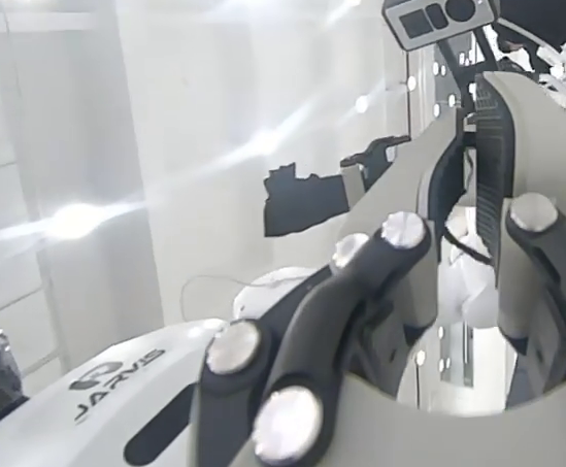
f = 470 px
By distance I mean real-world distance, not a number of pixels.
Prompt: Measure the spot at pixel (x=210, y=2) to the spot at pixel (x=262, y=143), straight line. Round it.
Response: The distance is about 160 centimetres.

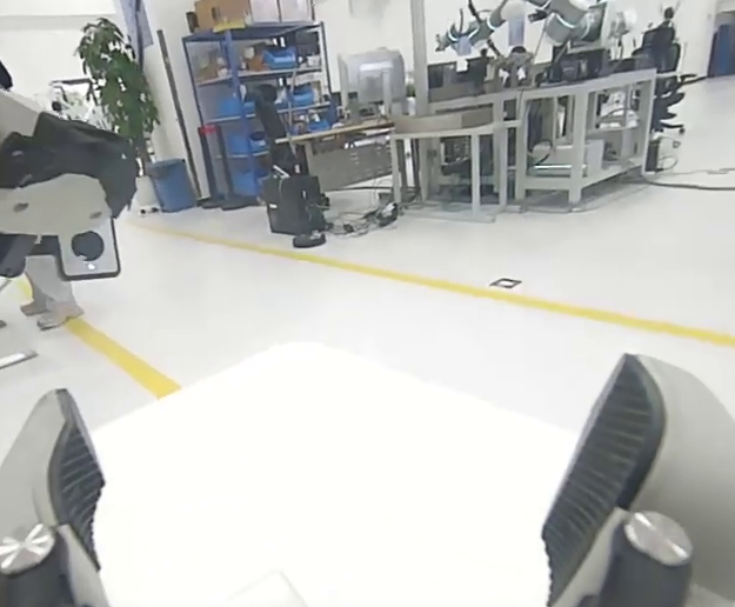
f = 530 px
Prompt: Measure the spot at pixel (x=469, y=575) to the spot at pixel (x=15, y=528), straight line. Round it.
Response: The distance is about 33 centimetres.

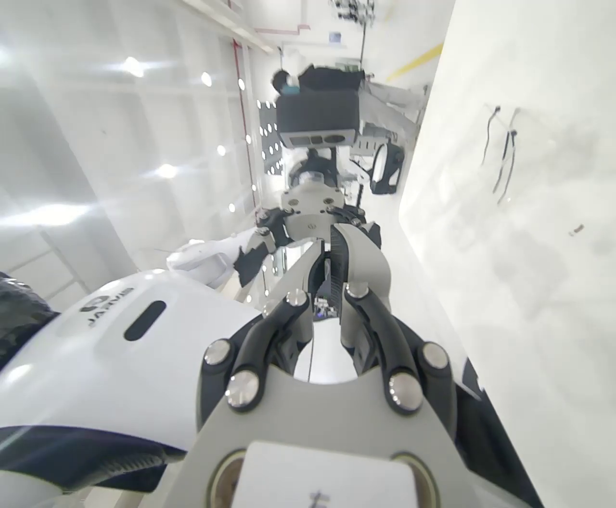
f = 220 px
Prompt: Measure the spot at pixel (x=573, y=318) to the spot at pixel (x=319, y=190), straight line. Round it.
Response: The distance is about 25 centimetres.

